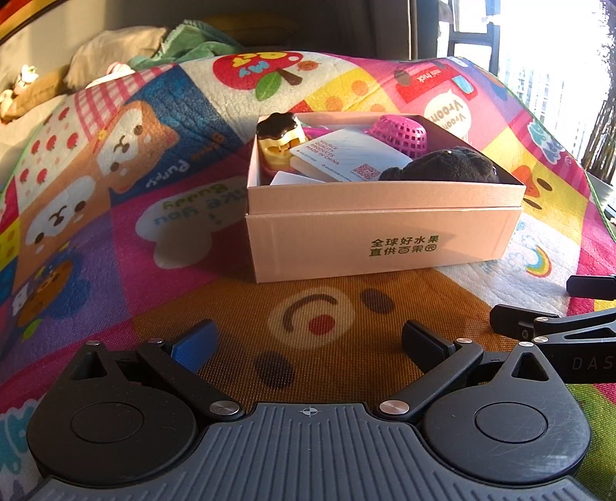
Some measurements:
How far apart, point to point, are point 387,343 and point 444,195 (inches)? A rough figure will do. Format: JSON
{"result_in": 4}

Estimate depth: point 386,255. (in inches) A rough figure will do. Format: JSON
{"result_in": 7}

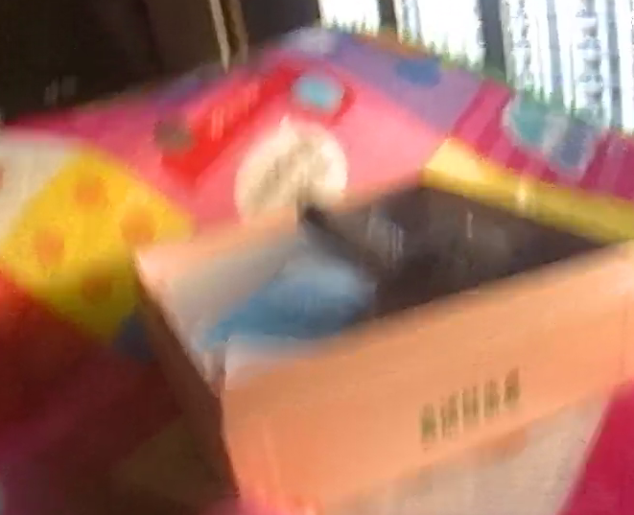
How far apart, point to point, are point 542,129 and point 515,397 (inches)? A rough figure will do. Format: JSON
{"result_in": 14}

Estimate depth: point 515,397. (in inches) A rough figure will do. Format: JSON
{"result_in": 11}

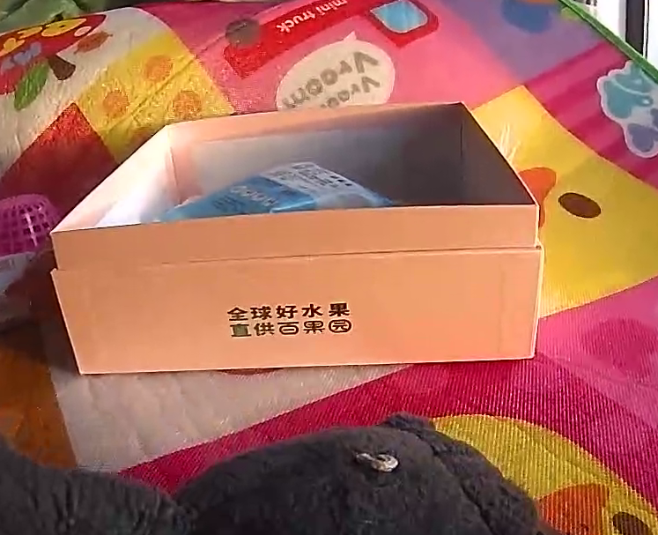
How far apart, point to point, are point 124,33 and point 262,167 (inches)? A rough figure will do. Format: JSON
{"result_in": 8}

Estimate depth: point 324,336. (in inches) A rough figure will do. Format: JSON
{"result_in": 10}

